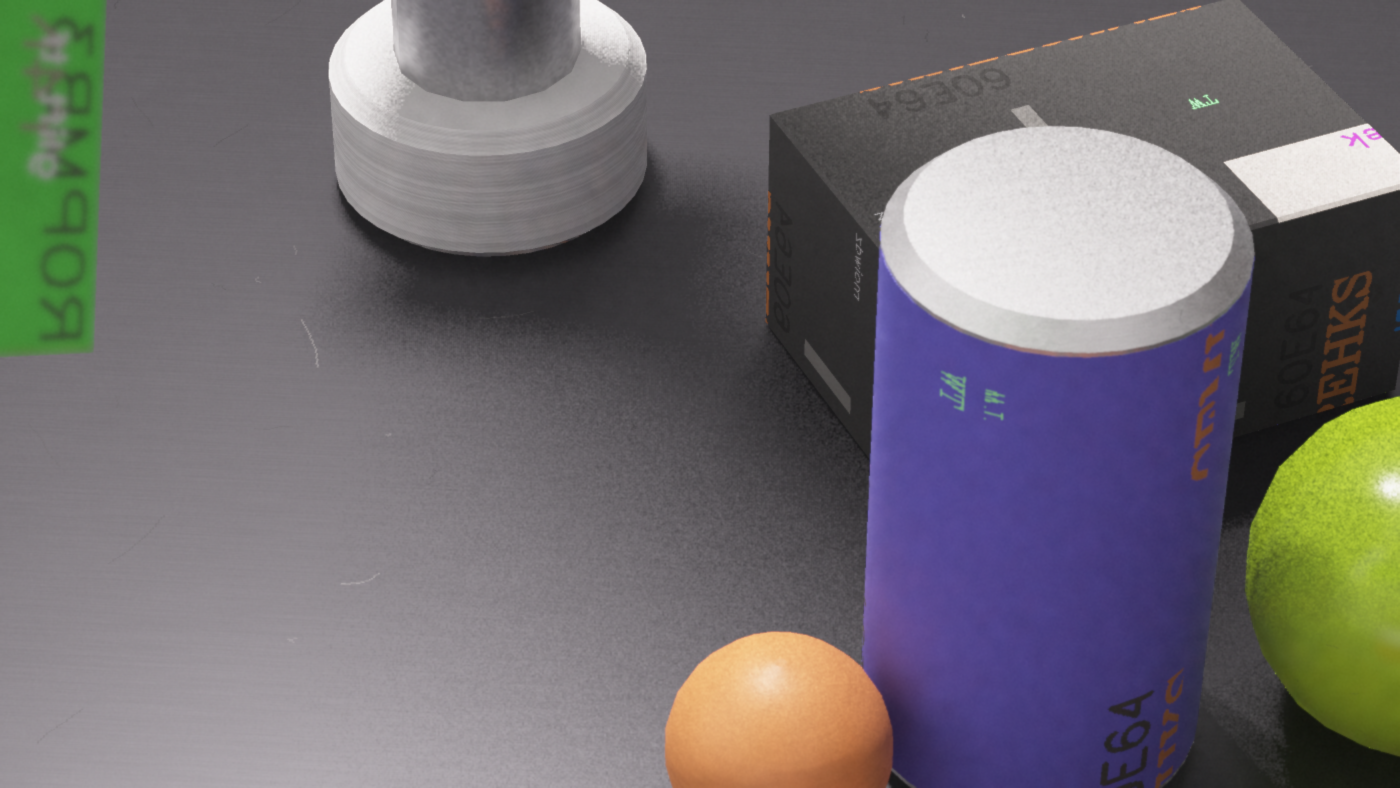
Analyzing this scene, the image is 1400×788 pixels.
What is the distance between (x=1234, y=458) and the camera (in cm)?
78.9

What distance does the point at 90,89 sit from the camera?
312 mm

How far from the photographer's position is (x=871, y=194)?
2.513 ft

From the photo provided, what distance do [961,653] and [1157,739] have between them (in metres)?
0.046

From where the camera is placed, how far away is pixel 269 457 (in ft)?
2.586

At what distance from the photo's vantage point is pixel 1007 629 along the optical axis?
0.668 meters

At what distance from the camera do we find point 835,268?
0.777 m

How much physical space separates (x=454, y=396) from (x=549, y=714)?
0.103 metres

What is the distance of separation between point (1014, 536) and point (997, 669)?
0.107 feet

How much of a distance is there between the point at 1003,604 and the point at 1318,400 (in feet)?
0.525

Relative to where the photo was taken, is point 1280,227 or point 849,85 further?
point 849,85

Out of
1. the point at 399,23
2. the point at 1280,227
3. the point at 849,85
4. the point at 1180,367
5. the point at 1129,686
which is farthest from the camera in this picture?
the point at 849,85

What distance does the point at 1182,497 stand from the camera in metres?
0.657

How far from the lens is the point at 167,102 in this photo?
893 millimetres

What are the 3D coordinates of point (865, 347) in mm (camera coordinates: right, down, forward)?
(35, -10, 773)

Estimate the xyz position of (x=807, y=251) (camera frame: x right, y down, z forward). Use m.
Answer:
(0.023, -0.031, 0.790)

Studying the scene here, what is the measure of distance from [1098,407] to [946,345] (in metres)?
0.028

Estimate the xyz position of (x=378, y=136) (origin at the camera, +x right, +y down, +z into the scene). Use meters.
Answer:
(-0.072, -0.058, 0.830)

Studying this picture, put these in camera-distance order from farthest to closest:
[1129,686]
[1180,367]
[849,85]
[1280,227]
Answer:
[849,85]
[1280,227]
[1129,686]
[1180,367]

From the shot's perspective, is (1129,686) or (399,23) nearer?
(1129,686)

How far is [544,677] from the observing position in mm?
735

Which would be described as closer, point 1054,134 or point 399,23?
point 1054,134

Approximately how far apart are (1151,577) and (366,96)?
252 mm
